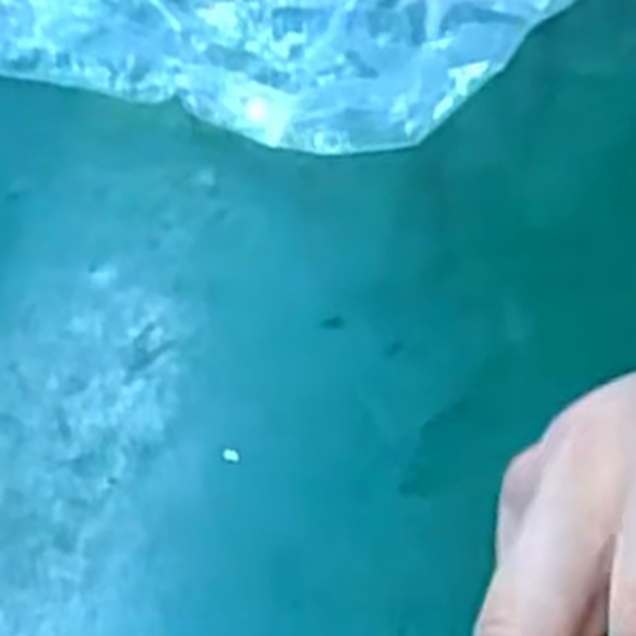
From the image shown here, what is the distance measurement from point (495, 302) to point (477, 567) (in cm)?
10.1

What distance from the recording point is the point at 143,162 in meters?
0.465

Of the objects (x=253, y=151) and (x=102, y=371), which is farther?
(x=253, y=151)

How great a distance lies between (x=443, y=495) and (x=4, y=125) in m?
0.217

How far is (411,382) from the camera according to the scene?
0.401m

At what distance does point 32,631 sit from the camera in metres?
0.347

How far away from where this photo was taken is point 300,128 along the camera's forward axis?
1.473ft

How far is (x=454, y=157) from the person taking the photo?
464 mm

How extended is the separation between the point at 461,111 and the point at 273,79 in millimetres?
71

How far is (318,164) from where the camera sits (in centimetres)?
45.5

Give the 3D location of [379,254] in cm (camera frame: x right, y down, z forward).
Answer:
(2.0, -2.1, 43.7)

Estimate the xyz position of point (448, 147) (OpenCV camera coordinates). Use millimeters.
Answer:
(46, -60, 465)

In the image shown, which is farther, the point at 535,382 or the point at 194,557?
the point at 535,382

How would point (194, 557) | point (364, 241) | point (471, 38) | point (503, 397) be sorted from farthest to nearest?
1. point (471, 38)
2. point (364, 241)
3. point (503, 397)
4. point (194, 557)

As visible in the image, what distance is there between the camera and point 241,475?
378 millimetres

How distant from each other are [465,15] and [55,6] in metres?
0.155

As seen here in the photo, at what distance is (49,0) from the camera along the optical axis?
0.492 m

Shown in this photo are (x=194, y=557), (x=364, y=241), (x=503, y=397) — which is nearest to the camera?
(x=194, y=557)

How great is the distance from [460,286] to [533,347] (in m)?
0.037

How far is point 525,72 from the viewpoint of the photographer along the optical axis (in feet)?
1.608

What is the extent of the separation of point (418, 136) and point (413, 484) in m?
0.139

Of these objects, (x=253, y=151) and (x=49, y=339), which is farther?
(x=253, y=151)

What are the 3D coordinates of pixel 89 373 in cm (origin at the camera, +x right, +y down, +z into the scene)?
(-6.9, 1.7, 40.3)
